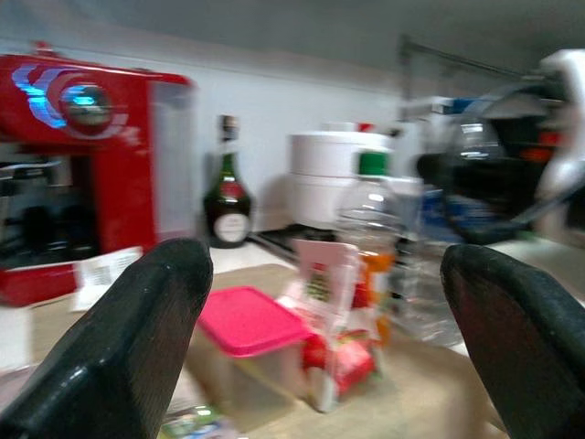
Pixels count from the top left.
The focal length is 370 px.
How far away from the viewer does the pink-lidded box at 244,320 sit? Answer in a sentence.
The distance between the lens and the pink-lidded box at 244,320 is 26.1cm.
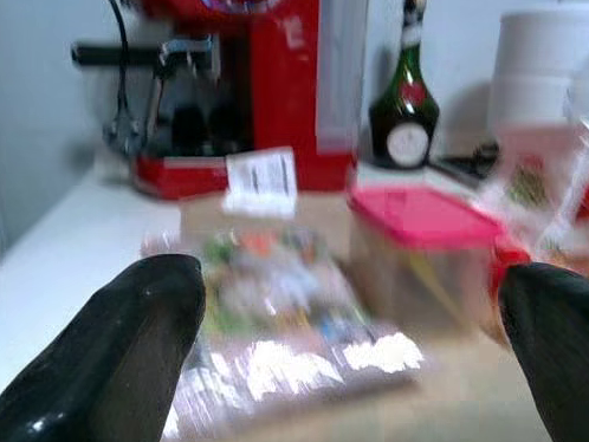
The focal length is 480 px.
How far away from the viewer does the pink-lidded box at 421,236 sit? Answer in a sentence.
The distance between the lens and the pink-lidded box at 421,236 is 23.5cm.
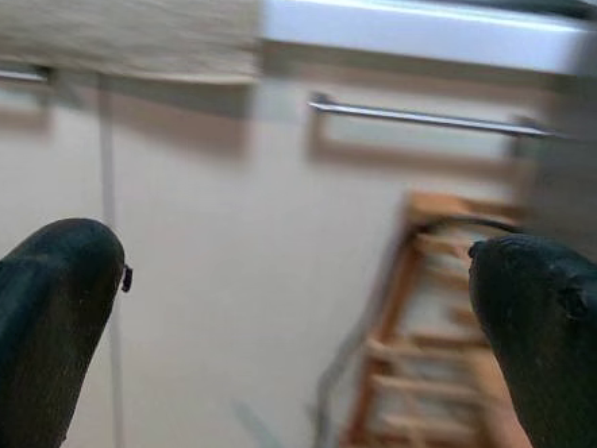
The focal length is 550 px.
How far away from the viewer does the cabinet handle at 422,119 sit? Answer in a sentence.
The distance between the lens and the cabinet handle at 422,119 is 46.0cm.
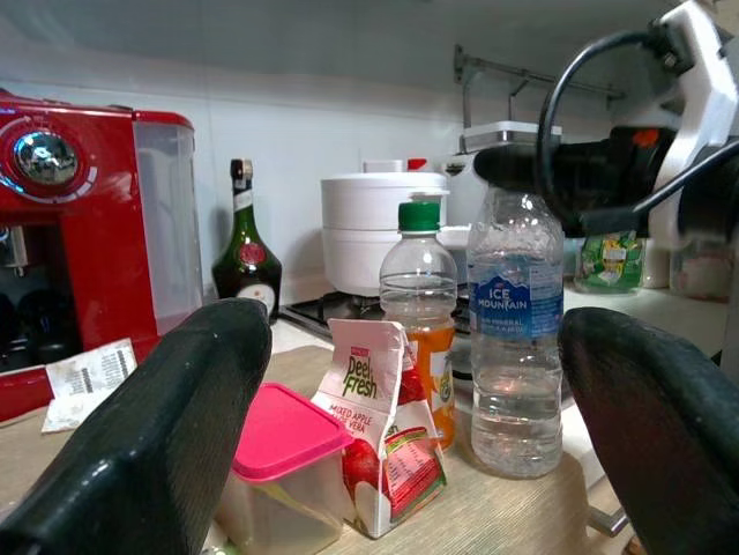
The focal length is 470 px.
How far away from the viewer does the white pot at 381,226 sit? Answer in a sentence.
The distance between the lens and the white pot at 381,226 is 63.5cm.
